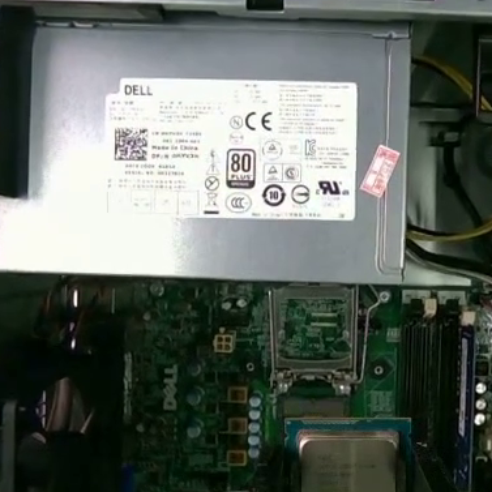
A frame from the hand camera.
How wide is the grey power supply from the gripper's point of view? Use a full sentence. The real-world width of the grey power supply is close to 78 mm.
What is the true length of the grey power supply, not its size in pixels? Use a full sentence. At its longest, the grey power supply measures roughly 115 mm.
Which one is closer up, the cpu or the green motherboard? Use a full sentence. Between the cpu and the green motherboard, the lens is nearest to the cpu.
